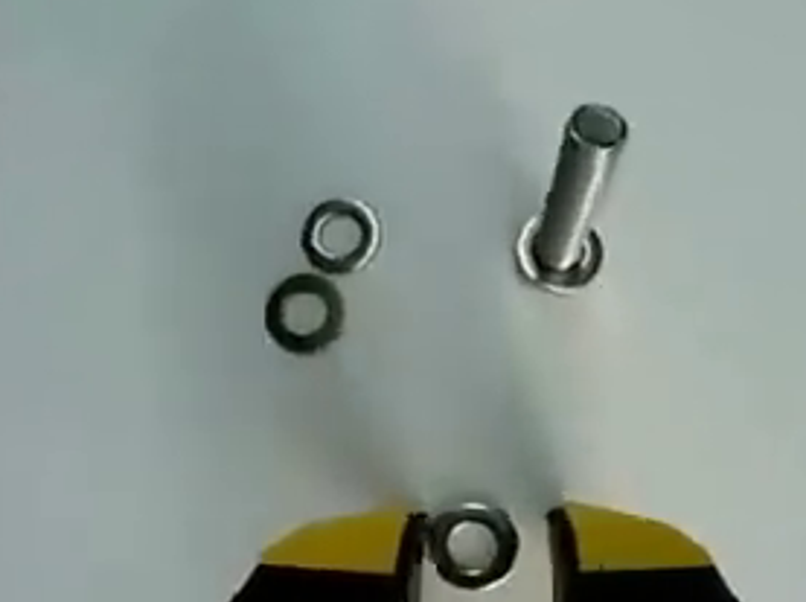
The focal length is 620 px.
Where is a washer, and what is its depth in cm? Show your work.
Location: (333, 210)
Endpoints: (301, 237), (379, 237)
Size in the image = 379 - 301 = 78 px
Physical size: about 2.0 cm
Distance = focal length * physical size / size in the image = 620 * 2.0 / 78 = 15.9 cm
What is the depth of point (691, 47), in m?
0.171
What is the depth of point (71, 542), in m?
0.122
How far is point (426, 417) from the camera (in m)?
0.134
